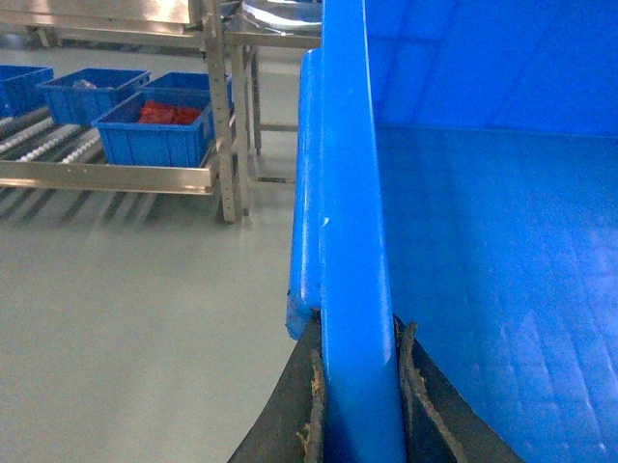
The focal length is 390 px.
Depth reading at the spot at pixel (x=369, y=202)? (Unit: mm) I'd estimate 95 mm.
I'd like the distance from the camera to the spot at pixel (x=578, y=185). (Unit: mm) It's about 302 mm away.
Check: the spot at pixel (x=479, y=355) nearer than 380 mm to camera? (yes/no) yes
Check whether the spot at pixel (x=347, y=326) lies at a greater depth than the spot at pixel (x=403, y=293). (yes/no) no
